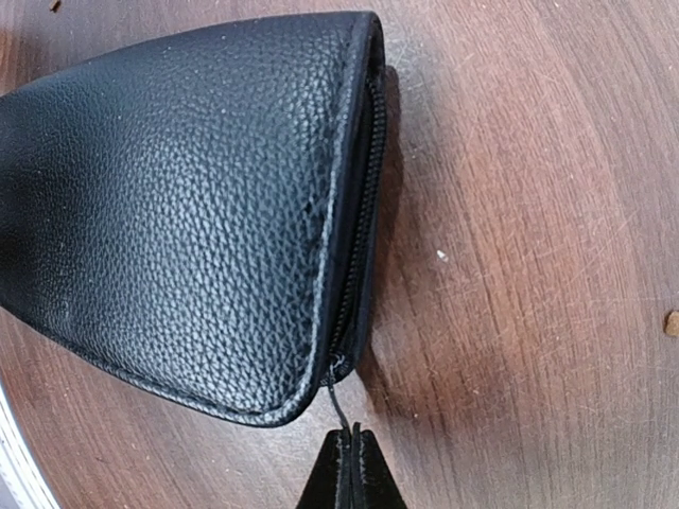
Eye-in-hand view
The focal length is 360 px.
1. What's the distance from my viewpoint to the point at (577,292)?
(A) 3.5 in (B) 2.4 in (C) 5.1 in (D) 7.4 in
(A) 3.5 in
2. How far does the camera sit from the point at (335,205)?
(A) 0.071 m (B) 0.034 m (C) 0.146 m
(A) 0.071 m
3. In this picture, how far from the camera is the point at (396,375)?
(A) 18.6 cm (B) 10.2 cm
(B) 10.2 cm
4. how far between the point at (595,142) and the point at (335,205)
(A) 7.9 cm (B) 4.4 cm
(A) 7.9 cm
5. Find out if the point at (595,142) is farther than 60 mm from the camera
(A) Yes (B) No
(A) Yes
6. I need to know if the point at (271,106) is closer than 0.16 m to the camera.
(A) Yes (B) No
(A) Yes
